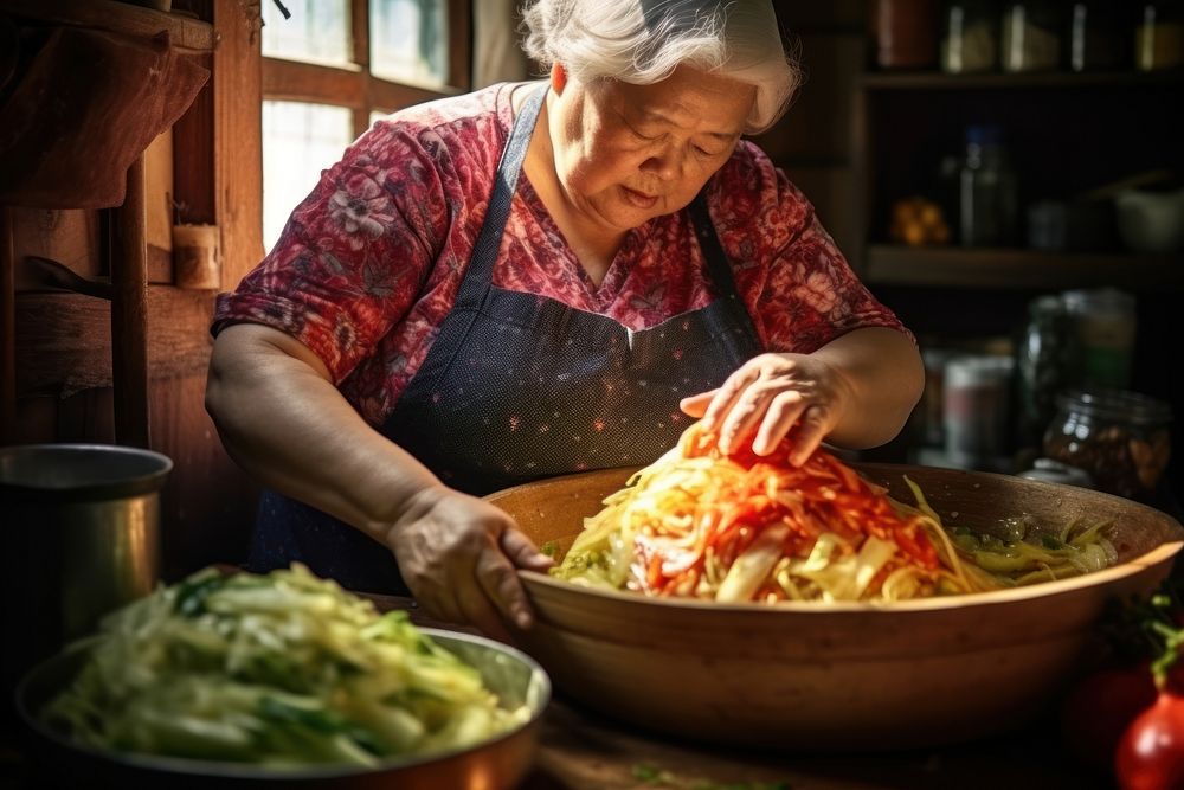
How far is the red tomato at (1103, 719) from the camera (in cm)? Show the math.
Edge pixels: (1144, 664), (1085, 765)
Real size ≈ 13.0 cm
Size in the image = √((1144 − 1085)² + (765 − 664)²) = 117 px
Focal length ≈ 1320 px
Distance = focal length × real size ÷ size in the image = 1320 × 13.0 ÷ 117 = 146.7 cm
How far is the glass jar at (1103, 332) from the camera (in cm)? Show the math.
Edge pixels: (1102, 288), (1101, 389)
Real size ≈ 35.9 cm
Size in the image = √((1102 − 1101)² + (389 − 288)²) = 101 px
Distance = focal length × real size ÷ size in the image = 1320 × 35.9 ÷ 101 = 469.2 cm
